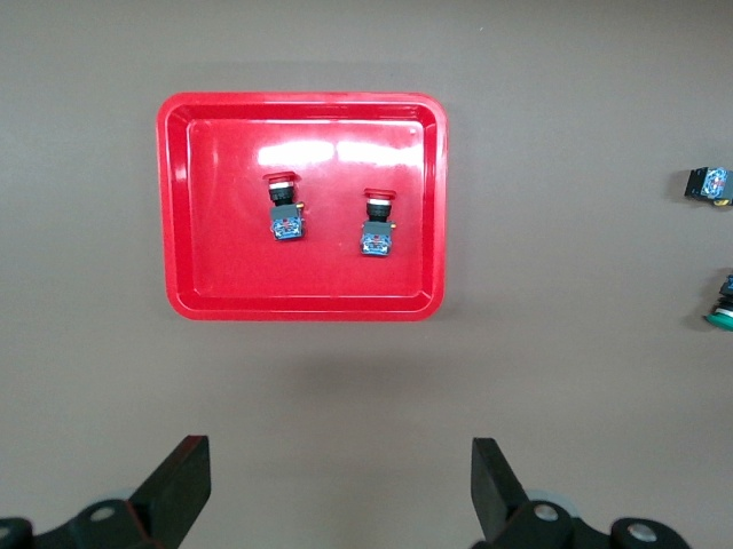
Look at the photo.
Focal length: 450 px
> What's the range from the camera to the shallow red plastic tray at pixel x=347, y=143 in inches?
20.9 inches
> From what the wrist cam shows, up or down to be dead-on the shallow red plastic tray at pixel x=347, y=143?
up
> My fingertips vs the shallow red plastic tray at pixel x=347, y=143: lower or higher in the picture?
lower
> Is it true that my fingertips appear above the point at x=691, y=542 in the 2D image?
yes
